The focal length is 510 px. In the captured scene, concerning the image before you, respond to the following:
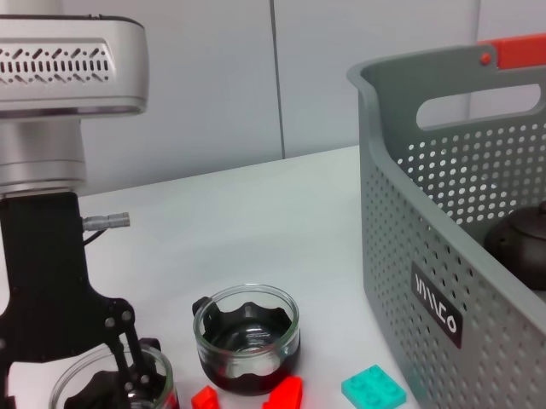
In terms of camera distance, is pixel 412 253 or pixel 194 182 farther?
pixel 194 182

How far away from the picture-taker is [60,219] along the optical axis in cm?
28.1

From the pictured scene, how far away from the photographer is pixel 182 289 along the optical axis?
47.4 cm

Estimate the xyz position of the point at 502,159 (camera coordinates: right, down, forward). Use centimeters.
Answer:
(19.5, -4.2, 45.5)

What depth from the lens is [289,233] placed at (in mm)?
545

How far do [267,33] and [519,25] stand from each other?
334 millimetres

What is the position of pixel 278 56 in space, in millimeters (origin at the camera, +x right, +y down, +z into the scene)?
(0, -190, 651)

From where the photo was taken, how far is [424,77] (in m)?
0.40

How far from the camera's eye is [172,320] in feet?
1.43

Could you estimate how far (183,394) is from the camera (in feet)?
1.20

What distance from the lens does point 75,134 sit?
0.29m

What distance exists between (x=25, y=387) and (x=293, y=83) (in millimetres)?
462

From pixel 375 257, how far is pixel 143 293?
0.22 metres

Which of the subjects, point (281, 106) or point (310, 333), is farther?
point (281, 106)

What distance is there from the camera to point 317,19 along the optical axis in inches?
25.15

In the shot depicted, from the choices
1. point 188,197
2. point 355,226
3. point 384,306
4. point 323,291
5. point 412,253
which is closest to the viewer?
point 412,253

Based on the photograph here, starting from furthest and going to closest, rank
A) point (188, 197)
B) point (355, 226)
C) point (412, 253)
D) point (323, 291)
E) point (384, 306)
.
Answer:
point (188, 197), point (355, 226), point (323, 291), point (384, 306), point (412, 253)

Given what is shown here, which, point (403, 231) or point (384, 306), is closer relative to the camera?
point (403, 231)

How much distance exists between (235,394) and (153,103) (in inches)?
16.00

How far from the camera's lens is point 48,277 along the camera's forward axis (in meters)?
0.28

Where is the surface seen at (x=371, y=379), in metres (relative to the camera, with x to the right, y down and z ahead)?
(0.063, 0.117, 0.354)

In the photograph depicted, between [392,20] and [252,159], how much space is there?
25.5 centimetres

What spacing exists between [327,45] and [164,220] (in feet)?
0.98
